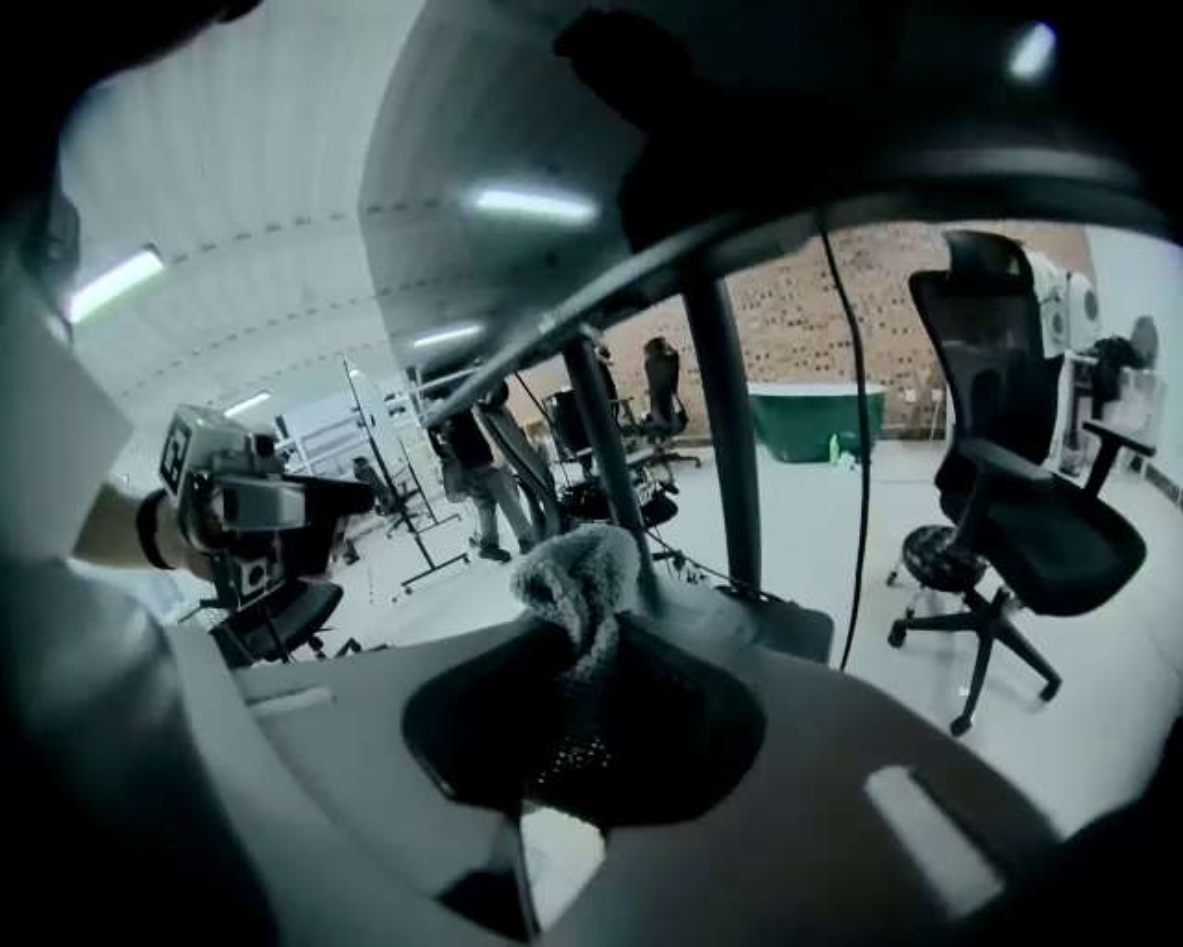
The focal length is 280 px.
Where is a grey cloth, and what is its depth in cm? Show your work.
Position in the image: (577, 579)
Endpoints: (555, 537), (619, 637)
Size in pixels = √((619 - 555)² + (637 - 537)²) = 119 px
True size ≈ 4.2 cm
Depth = focal length × true size / size in pixels = 280 × 4.2 / 119 = 9.9 cm
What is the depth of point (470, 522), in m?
2.874
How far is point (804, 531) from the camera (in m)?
1.294
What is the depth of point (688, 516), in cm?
184.3
